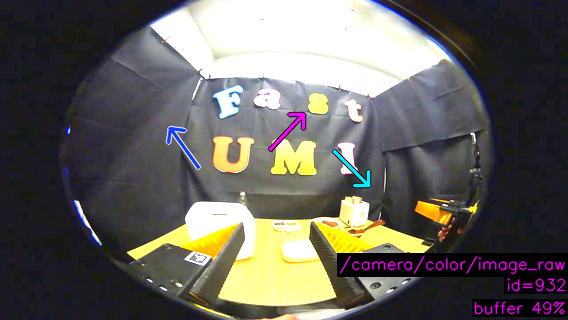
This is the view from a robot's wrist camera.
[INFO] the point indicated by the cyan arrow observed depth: 959mm
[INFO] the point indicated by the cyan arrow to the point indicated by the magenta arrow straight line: 827mm
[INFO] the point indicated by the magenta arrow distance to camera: 1079mm
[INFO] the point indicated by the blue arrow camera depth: 726mm
